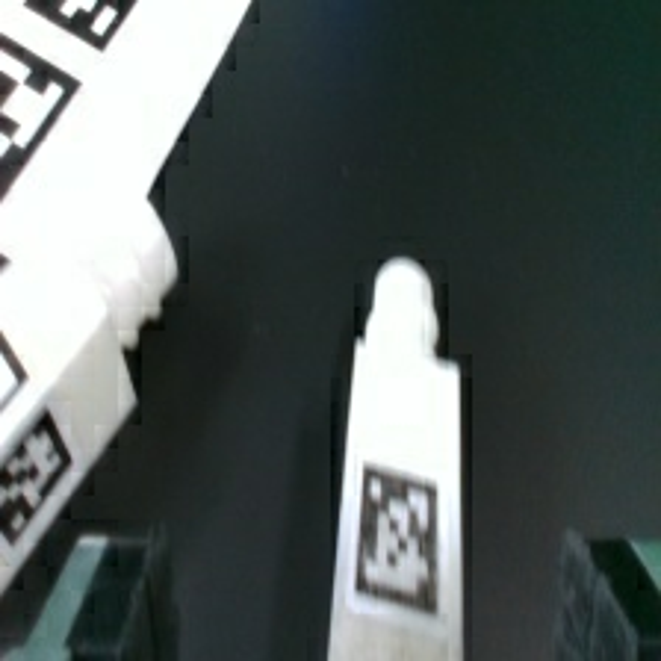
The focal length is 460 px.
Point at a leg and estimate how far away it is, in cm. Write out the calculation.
Location: (405, 414)
Edge pixels: (346, 458), (458, 458)
Apparent span = 458 - 346 = 112 px
Real span ≈ 3.0 cm
Depth = focal length × real span / apparent span = 460 × 3.0 / 112 = 12.3 cm
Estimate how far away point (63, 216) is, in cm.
18.2
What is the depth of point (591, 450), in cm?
16.8
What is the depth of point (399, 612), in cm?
11.2
